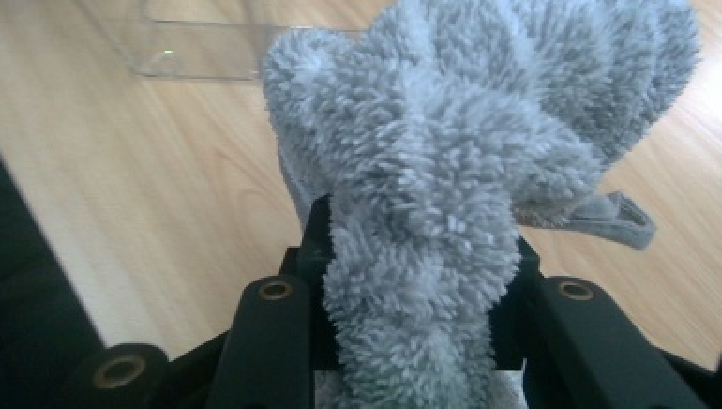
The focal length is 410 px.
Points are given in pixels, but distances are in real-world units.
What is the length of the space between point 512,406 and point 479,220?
0.04 meters

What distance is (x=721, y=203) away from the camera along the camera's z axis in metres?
0.26

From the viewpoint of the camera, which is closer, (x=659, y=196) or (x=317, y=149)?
(x=317, y=149)

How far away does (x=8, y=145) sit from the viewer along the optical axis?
0.763 ft

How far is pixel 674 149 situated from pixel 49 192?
0.39 m

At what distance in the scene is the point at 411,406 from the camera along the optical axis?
69mm

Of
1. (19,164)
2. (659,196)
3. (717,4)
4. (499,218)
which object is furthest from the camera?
(717,4)

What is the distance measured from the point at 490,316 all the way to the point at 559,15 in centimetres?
5.8

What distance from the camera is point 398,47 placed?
0.255 ft

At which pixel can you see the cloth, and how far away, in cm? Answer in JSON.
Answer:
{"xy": [454, 145], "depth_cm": 7.0}

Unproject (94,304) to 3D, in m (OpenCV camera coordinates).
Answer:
(-0.137, 0.052, 0.210)

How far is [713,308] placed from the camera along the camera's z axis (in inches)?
9.33

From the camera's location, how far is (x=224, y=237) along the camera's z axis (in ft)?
0.74

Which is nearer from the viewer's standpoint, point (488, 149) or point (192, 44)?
point (488, 149)

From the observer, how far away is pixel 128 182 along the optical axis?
0.23 metres

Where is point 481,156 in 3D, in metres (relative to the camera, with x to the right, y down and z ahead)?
(0.021, -0.008, 0.070)

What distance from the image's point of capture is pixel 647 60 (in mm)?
77

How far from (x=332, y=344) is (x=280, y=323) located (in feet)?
0.05
